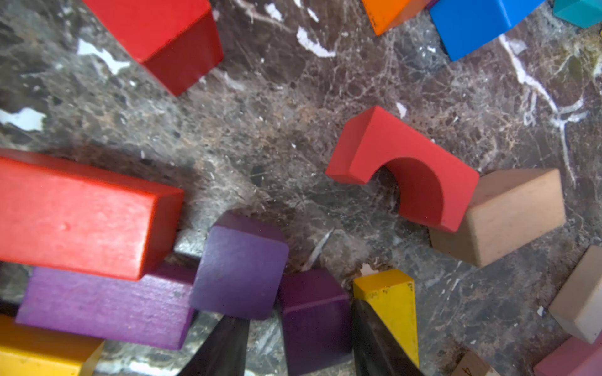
- Can you measure the red bar at (75, 214) to the dark purple brick at (314, 326)?
A. 0.09 m B. 0.19 m
- A
- Can you measure point (235, 111) to point (462, 53)?
A. 0.12 m B. 0.19 m
- A
- Can you measure point (302, 68) to point (226, 353)?
A. 0.12 m B. 0.08 m
- A
- Can you measure point (138, 217) to point (462, 271)?
A. 0.18 m B. 0.12 m
- A
- Is the red bar at (75, 214) nearer to the point the photo was taken from than point (462, 271)?
A. No B. Yes
- B
